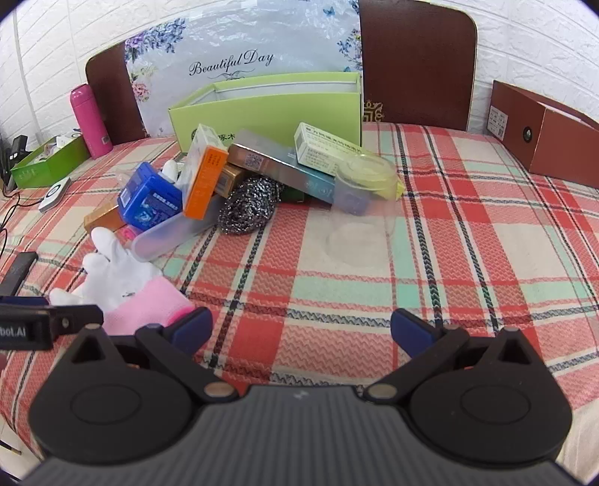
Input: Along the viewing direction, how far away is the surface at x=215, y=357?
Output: 7.0 in
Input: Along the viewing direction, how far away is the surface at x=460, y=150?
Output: 14.2 in
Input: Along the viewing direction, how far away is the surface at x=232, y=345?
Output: 7.2 in
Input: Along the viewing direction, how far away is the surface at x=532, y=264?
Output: 8.1 in
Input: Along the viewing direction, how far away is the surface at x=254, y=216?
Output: 10.0 in
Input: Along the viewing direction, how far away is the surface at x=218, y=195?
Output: 10.6 in
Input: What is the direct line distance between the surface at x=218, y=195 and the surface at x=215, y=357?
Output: 6.2 in
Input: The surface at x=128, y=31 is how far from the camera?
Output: 15.7 in
